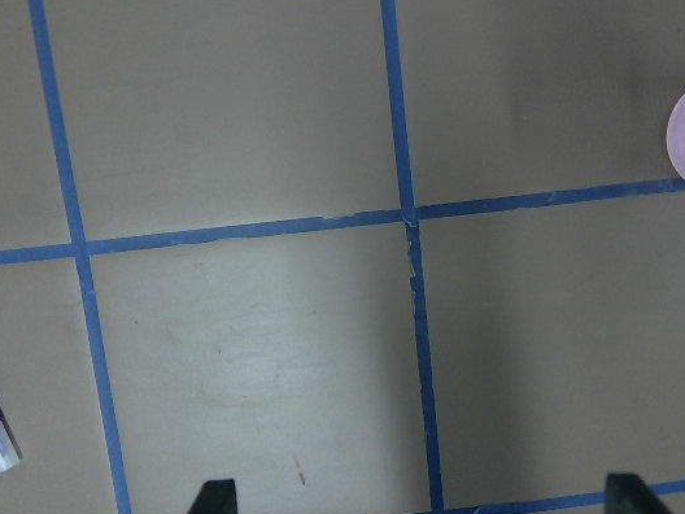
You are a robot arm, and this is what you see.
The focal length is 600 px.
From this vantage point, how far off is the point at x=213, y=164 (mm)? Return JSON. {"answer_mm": 436}
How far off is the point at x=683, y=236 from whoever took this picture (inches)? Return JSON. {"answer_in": 17.2}
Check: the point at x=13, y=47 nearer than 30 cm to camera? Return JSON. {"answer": false}
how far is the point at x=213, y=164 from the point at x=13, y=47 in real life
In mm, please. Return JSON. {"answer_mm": 156}
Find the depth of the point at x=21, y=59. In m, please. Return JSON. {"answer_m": 0.429}
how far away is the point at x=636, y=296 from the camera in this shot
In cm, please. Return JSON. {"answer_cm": 44.4}
